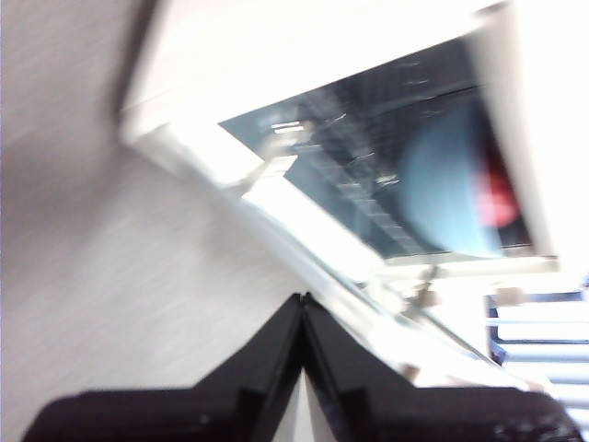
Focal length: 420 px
[request] How much distance separates the camera from the blue bowl at pixel column 446, row 193, in meters?
[reply] approx. 0.25 metres
[request] What distance separates the spot at column 248, row 96 from the camera, in meters?
[reply] approx. 0.18 metres
[request] Please estimate how far the spot at column 80, row 398 lies from the blue bowl at pixel column 446, row 193. [meters]
[reply] approx. 0.23 metres
